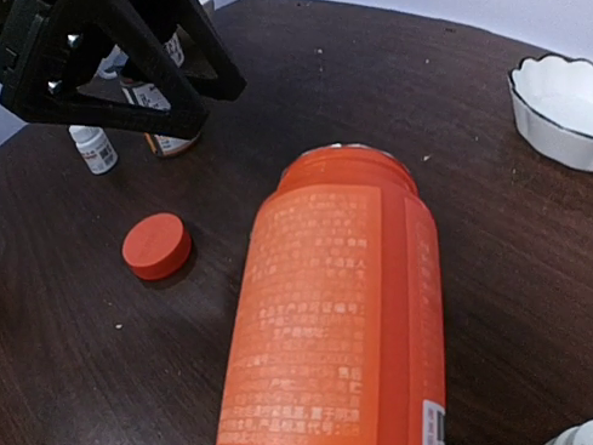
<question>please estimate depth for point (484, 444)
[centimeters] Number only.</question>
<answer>17.0</answer>
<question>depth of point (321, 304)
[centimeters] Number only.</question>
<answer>7.8</answer>
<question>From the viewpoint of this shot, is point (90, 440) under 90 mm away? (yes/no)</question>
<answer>no</answer>
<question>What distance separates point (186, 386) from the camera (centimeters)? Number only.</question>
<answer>22.7</answer>
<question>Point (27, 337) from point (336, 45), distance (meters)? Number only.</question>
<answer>0.475</answer>
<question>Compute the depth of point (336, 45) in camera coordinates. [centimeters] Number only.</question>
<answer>50.2</answer>
